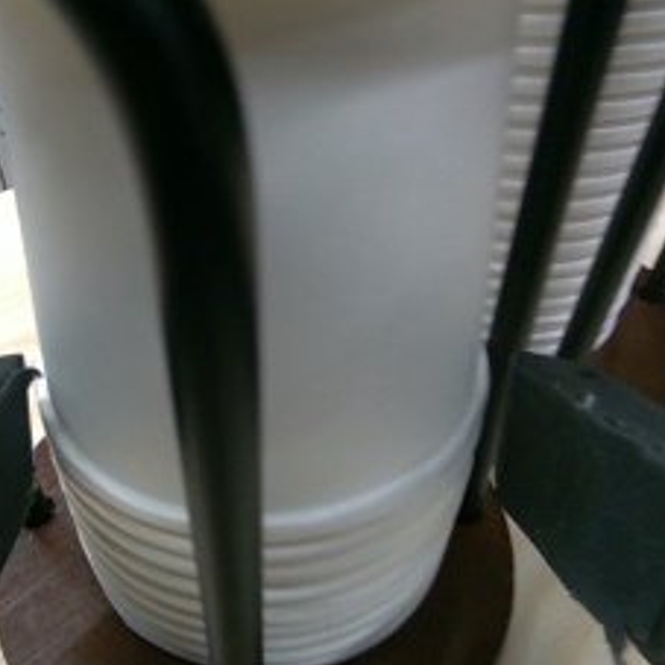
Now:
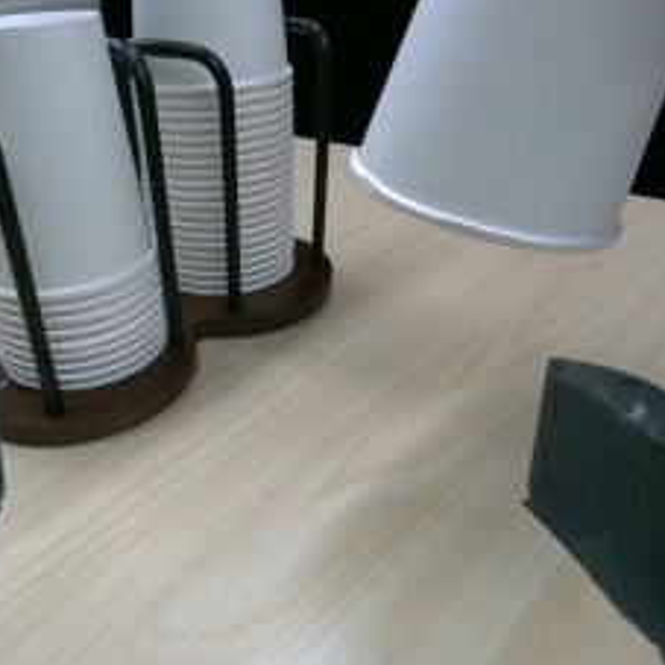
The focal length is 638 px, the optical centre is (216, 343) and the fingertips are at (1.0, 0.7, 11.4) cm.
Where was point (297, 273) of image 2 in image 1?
[633, 320]
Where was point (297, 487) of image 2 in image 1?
out of view
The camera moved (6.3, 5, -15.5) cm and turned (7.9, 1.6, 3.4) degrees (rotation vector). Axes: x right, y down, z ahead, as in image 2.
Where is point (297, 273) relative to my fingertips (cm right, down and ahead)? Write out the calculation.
Same point in image 1: (633, 320)
Lens distortion: small
Without the rotation = (633, 320) rotated by (-7.9, -1.6, -3.4) degrees = (609, 384)
Disparity in x = 609 - 297 = 312 px
Pixels from centre = 609 - 216 = 393 px
Depth = (focal length · move right - pixels from centre · move ahead) / disparity = (638 · 6.3 - 393 · (-15.5)) / 312 = (4019.4 - (-6091.5)) / 312 = 10110.9 / 312 = 32.4 cm
Right of the camera = (x - centre x) · depth / focal length = (297 - 216) · 32.4 / 638 = 4.1 cm
Down from the camera = (y - centre y) · depth / focal length = (273 - 343) · 32.4 / 638 = -3.6 cm
From the fingertips = (right, down, depth) - fingertips = (4.1, -3.6, 32.4) - (1.0, 0.7, 11.4) = (3.1, -4.3, 21.0) cm
Between the fingers? no
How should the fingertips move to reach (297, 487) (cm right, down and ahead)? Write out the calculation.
Same point in image 1: out of view, so can't triangulate
Depth ≈ 22.0 cm
Right of the camera = (x - centre x) · depth / focal length = (297 - 216) · 22.0 / 638 = 2.8 cm
Down from the camera = (y - centre y) · depth / focal length = (487 - 343) · 22.0 / 638 = 5.0 cm
From the fingertips = (right, down, depth) - fingertips = (2.8, 5.0, 22.0) - (1.0, 0.7, 11.4) = (1.8, 4.3, 10.6) cm
Between the fingers? no
